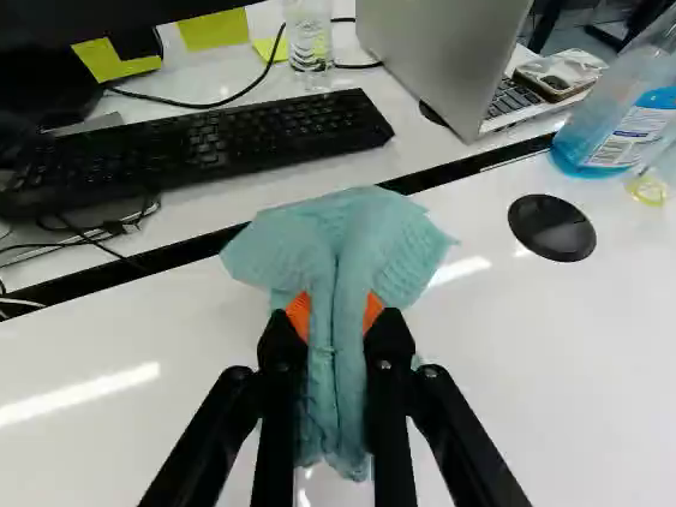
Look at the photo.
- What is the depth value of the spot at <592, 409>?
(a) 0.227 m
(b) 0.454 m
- a
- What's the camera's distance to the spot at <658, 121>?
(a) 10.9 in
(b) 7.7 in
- a
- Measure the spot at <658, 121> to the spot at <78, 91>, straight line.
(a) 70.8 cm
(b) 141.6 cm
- a
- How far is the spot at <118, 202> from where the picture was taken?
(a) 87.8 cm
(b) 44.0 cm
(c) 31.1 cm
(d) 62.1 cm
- c
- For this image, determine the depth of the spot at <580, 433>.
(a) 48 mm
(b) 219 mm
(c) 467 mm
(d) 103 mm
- b
